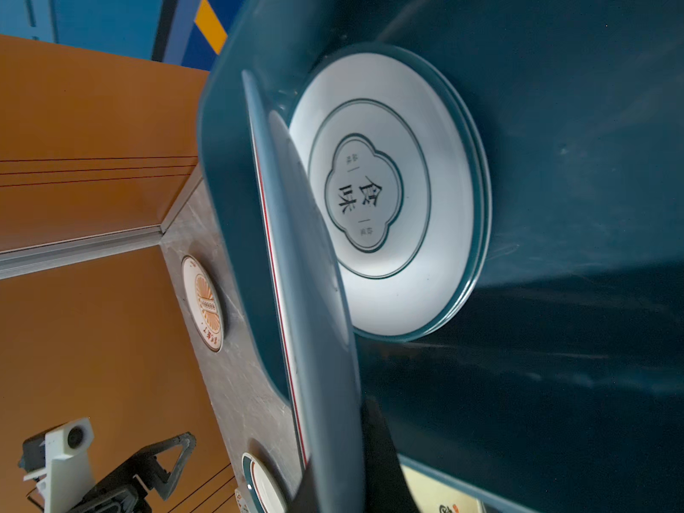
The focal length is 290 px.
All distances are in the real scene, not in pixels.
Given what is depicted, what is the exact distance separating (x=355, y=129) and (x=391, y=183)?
4.4 cm

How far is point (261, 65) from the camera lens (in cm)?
19.7

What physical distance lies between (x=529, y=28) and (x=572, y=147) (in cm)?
5.4

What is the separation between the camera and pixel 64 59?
0.248 m

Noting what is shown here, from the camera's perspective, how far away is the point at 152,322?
750 mm

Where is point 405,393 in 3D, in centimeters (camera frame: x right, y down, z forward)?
(4.3, 8.6, 19.5)

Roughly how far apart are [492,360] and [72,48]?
38.7cm

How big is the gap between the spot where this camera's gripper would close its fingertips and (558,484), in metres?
0.091

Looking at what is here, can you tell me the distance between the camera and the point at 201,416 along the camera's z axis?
0.777 meters

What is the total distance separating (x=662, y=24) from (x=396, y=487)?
0.166m

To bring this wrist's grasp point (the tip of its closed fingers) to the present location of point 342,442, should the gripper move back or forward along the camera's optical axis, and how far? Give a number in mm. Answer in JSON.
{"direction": "back", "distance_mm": 27}

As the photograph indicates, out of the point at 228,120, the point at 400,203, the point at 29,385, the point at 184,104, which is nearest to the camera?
the point at 400,203

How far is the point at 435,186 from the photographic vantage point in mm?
157

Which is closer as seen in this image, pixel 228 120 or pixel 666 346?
pixel 666 346

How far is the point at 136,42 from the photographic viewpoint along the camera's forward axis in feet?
0.826

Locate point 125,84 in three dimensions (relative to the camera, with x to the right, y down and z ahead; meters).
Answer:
(-0.217, -0.163, 0.294)

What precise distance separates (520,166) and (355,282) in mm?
131

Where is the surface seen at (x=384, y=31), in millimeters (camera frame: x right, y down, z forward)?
(26, -127, 170)

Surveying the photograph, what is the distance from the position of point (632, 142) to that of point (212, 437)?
950mm

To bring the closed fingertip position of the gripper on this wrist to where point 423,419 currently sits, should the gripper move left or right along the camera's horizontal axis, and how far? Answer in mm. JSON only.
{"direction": "right", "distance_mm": 45}

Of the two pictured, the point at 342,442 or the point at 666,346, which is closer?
the point at 342,442

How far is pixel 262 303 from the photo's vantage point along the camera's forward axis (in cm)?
27.1

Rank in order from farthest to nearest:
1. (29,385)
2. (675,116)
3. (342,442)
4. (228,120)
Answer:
(29,385) → (228,120) → (675,116) → (342,442)

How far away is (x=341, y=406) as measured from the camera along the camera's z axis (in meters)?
0.073

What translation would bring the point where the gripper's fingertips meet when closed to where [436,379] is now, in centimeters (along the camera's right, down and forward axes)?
(6.1, 2.9, 9.7)

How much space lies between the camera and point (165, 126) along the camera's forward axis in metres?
0.384

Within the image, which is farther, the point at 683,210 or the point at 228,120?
the point at 228,120
